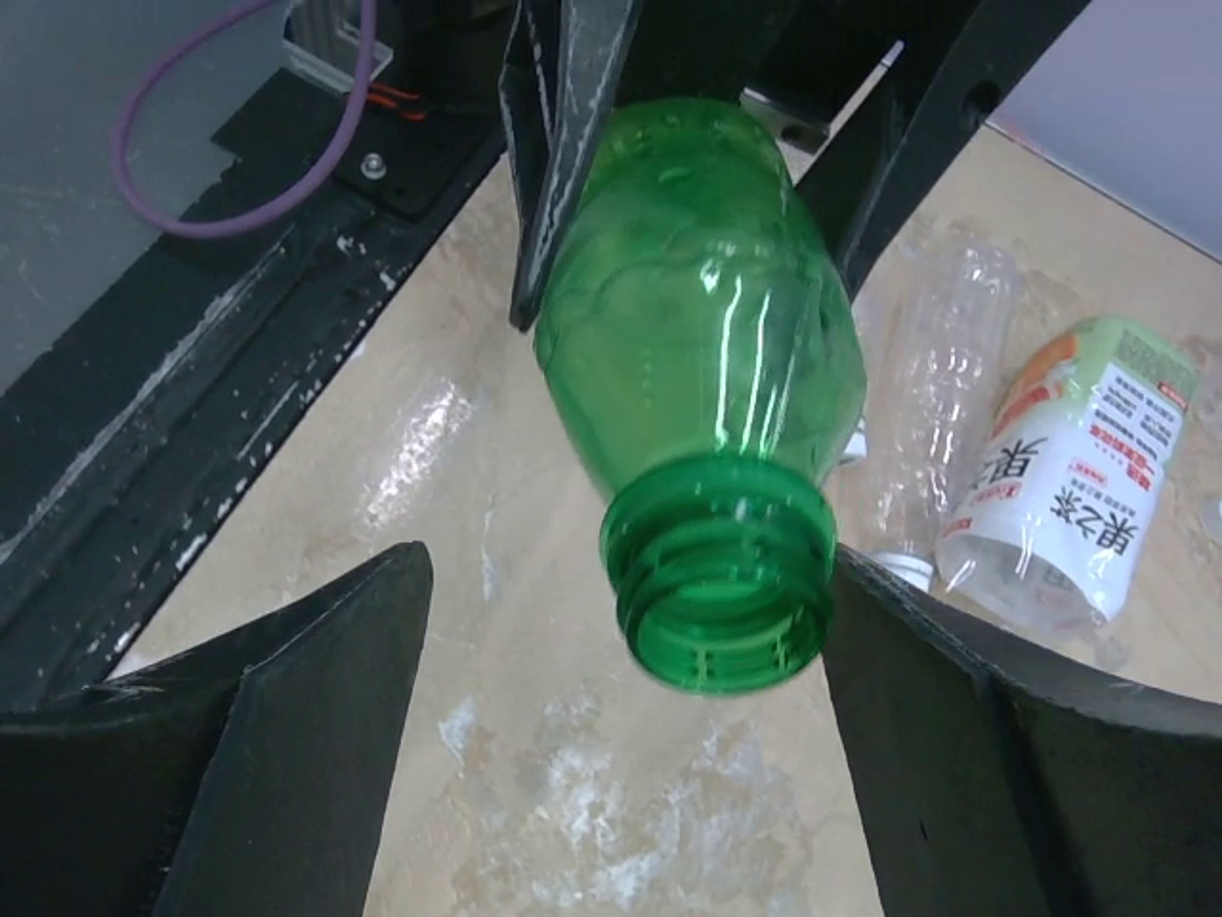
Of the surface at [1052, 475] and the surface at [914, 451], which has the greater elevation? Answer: the surface at [1052, 475]
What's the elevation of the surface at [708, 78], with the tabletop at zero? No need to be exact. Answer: approx. 23 cm
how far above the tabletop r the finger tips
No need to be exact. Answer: approx. 22 cm
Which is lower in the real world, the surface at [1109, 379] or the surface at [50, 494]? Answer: the surface at [50, 494]
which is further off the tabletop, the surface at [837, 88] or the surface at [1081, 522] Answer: the surface at [837, 88]
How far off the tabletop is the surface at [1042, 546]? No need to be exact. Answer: approx. 8 cm
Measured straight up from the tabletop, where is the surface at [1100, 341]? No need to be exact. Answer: approx. 7 cm
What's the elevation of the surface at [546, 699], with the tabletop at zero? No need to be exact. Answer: approx. 0 cm
